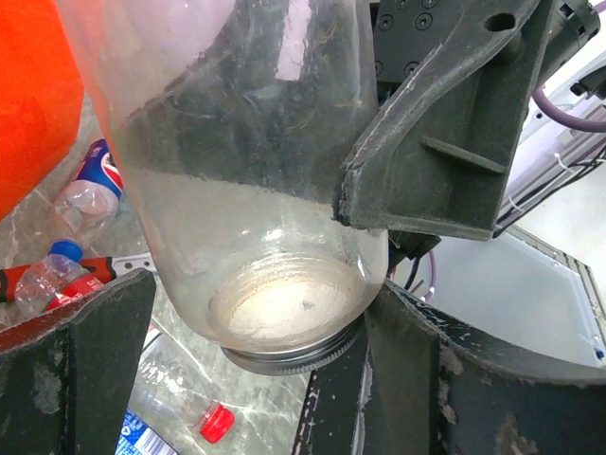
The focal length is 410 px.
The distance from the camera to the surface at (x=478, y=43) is 11.6 cm.
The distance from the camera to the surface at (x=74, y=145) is 52.6 cm.
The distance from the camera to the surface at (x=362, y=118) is 9.7 cm.
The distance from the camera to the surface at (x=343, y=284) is 10.5 cm.
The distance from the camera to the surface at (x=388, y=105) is 9.9 cm.
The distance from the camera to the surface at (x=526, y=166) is 77.0 cm.
